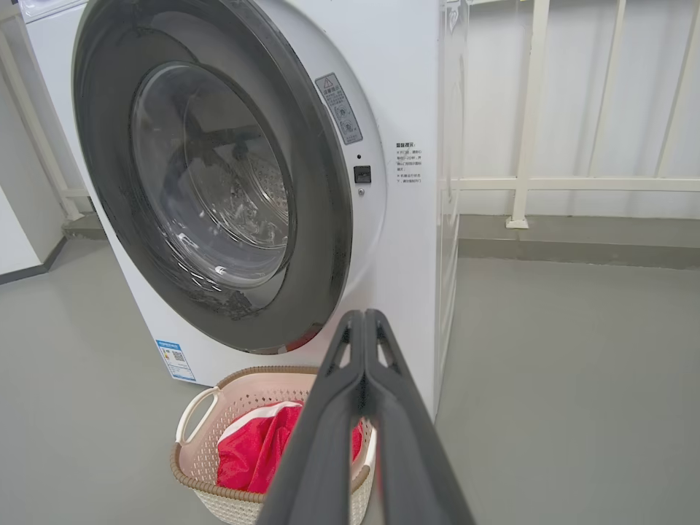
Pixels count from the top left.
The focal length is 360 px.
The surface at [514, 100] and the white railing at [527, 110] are 12.4cm apart.
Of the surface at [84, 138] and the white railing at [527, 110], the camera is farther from the white railing at [527, 110].
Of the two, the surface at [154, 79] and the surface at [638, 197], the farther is the surface at [638, 197].
